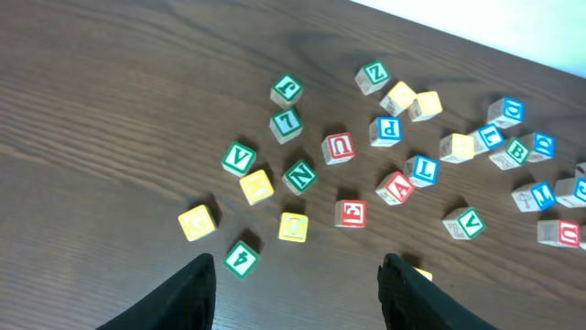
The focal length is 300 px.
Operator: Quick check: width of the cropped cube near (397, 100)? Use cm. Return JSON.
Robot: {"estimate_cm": 4.0}
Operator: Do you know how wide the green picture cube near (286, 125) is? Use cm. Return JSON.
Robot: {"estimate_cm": 3.6}
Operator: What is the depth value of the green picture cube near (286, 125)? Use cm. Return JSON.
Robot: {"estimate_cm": 35.8}
